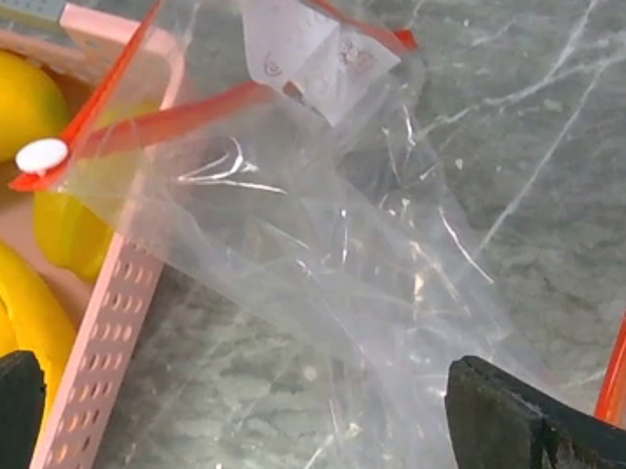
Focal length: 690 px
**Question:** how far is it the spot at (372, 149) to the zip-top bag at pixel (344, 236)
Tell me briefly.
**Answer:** Approximately 4.8 cm.

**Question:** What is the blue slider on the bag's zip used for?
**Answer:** The slider is white, not blue, and it is used to open and close the bag.

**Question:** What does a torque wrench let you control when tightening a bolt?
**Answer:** It lets you control how much turning force is applied to the bolt.

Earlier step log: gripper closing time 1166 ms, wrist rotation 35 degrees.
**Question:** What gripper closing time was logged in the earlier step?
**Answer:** The logged gripper closing time was 1166 ms.

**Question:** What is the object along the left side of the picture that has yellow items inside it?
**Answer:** It is a pink plastic basket.

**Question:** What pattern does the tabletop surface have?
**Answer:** Grey marbling with pale veins

